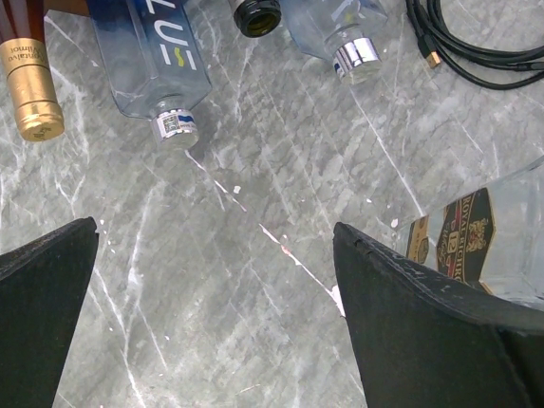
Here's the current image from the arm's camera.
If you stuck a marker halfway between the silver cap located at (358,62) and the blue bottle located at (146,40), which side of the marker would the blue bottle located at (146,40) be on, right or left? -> left
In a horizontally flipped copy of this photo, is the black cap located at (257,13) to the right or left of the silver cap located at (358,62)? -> right
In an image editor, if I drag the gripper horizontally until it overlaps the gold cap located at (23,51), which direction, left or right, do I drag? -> left
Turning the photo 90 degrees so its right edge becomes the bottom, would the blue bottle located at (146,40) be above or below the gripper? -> above
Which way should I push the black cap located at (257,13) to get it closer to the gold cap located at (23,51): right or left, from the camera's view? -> left
